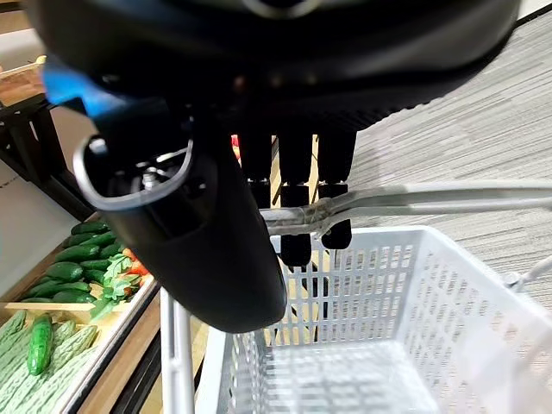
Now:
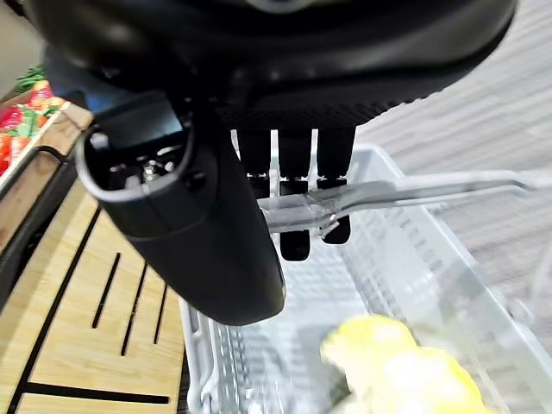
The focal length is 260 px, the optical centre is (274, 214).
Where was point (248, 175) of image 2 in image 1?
moved
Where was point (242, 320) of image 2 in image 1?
on the gripper
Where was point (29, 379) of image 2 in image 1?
out of view
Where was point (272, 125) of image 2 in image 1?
on the gripper
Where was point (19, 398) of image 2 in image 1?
out of view
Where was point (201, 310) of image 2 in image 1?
on the gripper
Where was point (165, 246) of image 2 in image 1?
on the gripper
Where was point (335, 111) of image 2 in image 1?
on the gripper
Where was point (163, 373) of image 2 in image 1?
out of view
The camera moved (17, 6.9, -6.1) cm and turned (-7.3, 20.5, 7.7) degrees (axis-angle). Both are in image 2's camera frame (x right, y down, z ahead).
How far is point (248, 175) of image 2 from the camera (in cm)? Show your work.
In image 1: it moved, so can't triangulate
Depth ~ 12.2 cm
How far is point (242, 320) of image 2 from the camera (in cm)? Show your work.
In image 1: it moves with the camera, so can't triangulate
Depth ~ 9.0 cm
